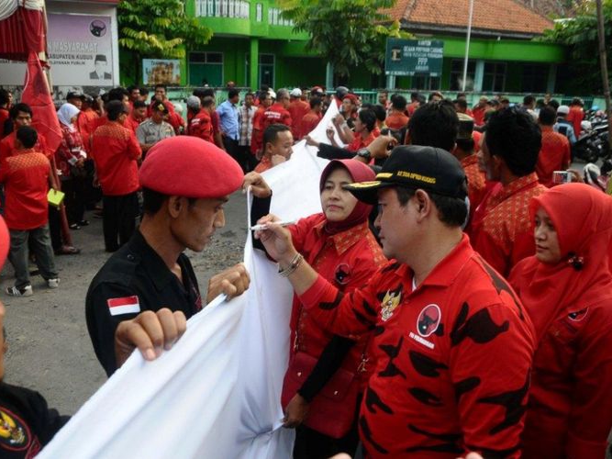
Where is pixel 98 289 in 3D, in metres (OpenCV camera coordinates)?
(-0.65, 0.19, 1.65)

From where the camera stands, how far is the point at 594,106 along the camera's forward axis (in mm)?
20585

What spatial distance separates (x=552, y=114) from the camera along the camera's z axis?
7638 millimetres

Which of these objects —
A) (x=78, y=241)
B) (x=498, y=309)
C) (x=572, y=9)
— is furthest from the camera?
(x=572, y=9)

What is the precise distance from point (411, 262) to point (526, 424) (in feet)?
3.18

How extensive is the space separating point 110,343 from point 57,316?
3933mm

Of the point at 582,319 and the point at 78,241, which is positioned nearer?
the point at 582,319

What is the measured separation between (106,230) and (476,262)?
6.03 metres

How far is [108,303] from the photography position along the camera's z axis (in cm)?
163

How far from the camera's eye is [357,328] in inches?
89.3

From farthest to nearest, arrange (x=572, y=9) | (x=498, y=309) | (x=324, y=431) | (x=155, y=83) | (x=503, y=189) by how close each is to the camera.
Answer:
(x=572, y=9) → (x=155, y=83) → (x=503, y=189) → (x=324, y=431) → (x=498, y=309)

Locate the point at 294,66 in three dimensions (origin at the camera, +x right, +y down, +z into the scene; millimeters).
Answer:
(-651, -8813, 28743)

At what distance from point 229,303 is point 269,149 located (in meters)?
3.52

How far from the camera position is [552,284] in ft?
7.37

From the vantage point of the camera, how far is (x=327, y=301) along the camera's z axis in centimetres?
231

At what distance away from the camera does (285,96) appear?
38.4ft

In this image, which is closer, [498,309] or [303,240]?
[498,309]

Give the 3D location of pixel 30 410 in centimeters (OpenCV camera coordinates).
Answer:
(-69, 45, 131)

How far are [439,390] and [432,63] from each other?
19646 mm

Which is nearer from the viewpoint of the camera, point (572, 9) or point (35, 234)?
point (35, 234)

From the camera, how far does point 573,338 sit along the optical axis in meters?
2.11

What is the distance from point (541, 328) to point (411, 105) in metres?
11.1

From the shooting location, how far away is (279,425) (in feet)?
8.57
